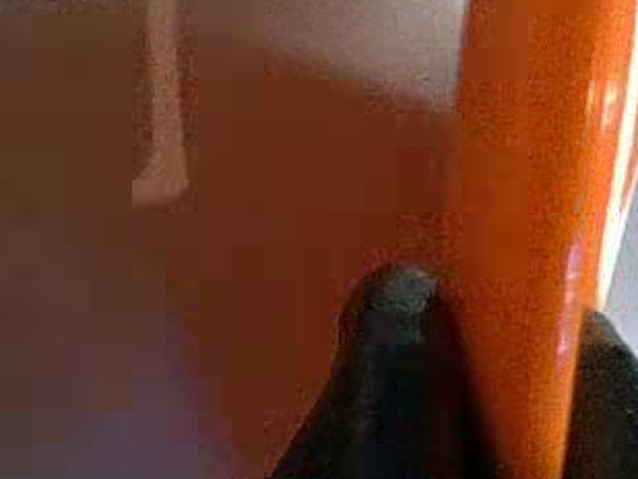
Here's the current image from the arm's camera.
Q1. I'd like the distance from the camera to the point at 575,467. I need it in millimetres.
A1. The depth is 60 mm.

Q2. For the point at 407,306 and the point at 7,7, whose distance to the camera is larger?
A2. The point at 7,7, it's more distant.

Q3. What's the camera depth reading for the point at 186,81, in millimetres?
A3. The depth is 166 mm.

Q4. What is the depth value of the point at 554,151, in millimetres?
A4. 63 mm from the camera.

Q5. Are the camera and the point at 508,475 separated by more than 110 mm? True or false?
A5. False.

Q6. What's the distance from my viewpoint to the point at 610,358, in millimetres?
A6. 67 mm from the camera.

Q7. If I drew a straight line from the point at 610,358 to the point at 575,467, how long would it be, in millimetres?
A7. About 11 mm apart.

